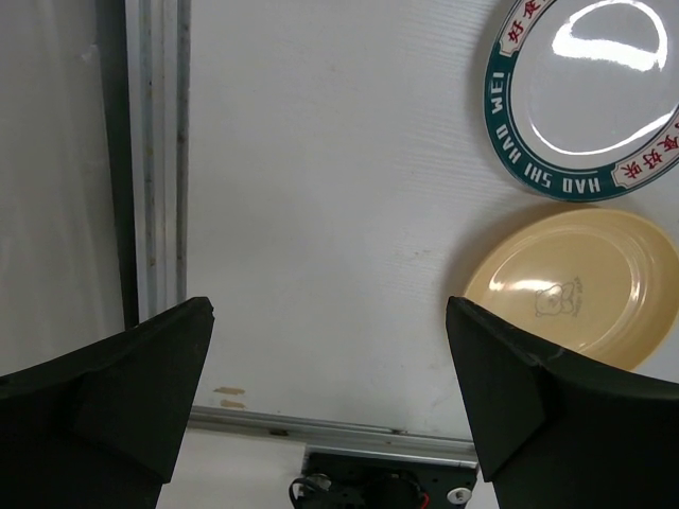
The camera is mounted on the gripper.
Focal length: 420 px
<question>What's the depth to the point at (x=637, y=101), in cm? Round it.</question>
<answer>30</answer>
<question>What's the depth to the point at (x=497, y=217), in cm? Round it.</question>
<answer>35</answer>
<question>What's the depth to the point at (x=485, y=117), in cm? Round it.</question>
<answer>30</answer>
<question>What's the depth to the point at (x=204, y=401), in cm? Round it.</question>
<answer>43</answer>
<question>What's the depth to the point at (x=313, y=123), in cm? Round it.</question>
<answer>31</answer>
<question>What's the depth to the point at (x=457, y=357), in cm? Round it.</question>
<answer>13</answer>
